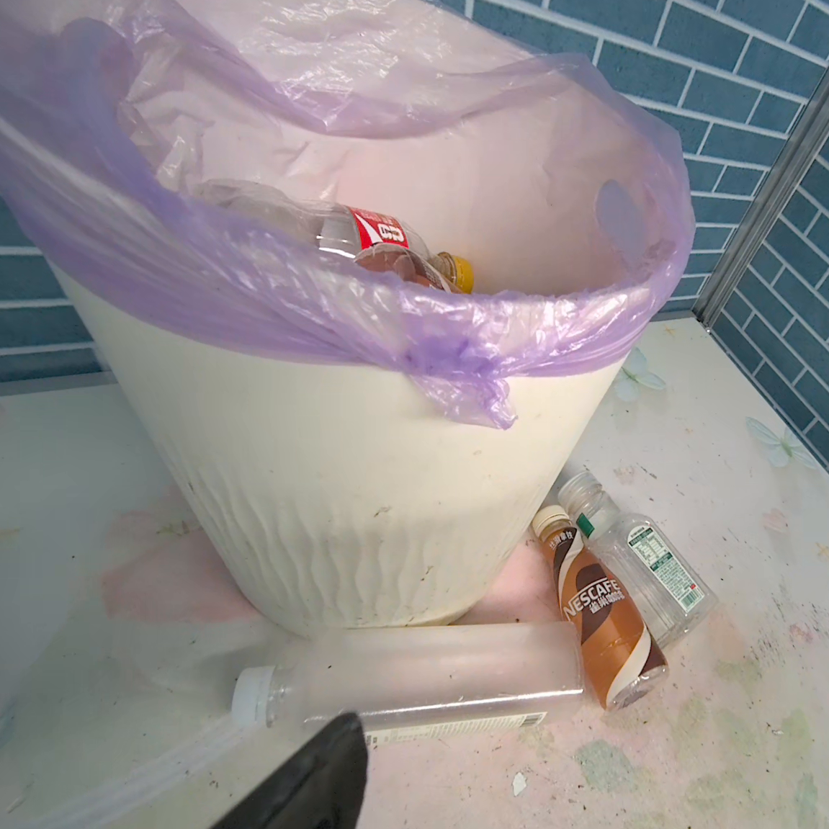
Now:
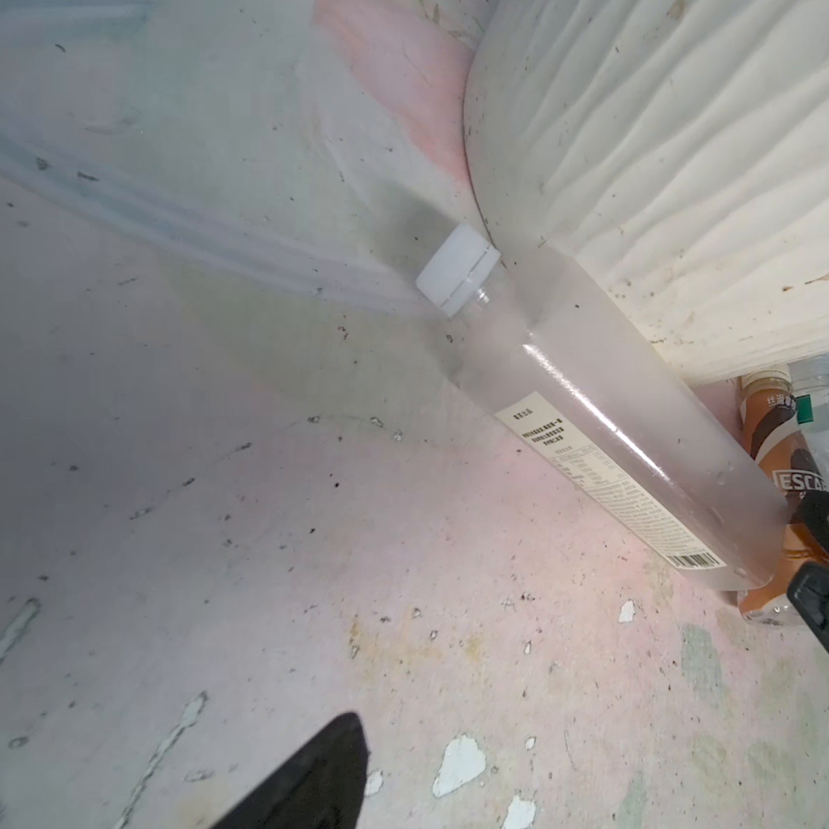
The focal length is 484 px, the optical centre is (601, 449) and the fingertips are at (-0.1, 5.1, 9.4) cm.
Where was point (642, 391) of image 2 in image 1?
[404, 675]
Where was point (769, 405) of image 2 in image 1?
[553, 547]
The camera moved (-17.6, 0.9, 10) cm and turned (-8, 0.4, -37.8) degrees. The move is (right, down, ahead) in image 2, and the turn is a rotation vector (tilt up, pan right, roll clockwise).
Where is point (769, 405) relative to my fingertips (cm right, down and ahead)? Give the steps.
In image 1: (553, 547)
Lens distortion: small
With the camera's turn undone = (553, 547) rotated by (8, -0.4, 37.8) degrees = (522, 433)
Disparity in x = 522 - 769 = -247 px
Pixels from centre = 522 - 601 = -79 px
Depth = (focal length × move right - pixels from centre × move ahead) / disparity = (484 × (-17.6) - (-79) × 10) / (-247) = (-8518.4 - (-790)) / (-247) = -7728.4 / (-247) = 31.3 cm
Right of the camera = (x - centre x) × depth / focal length = (769 - 601) × 31.3 / 484 = 10.9 cm
Down from the camera = (y - centre y) × depth / focal length = (405 - 449) × 31.3 / 484 = -2.8 cm
Offset = (right, down, depth) - fingertips = (10.9, -2.8, 31.3) - (-0.1, 5.1, 9.4) = (11.0, -7.9, 21.9) cm
Is that point where the fingertips would close? no
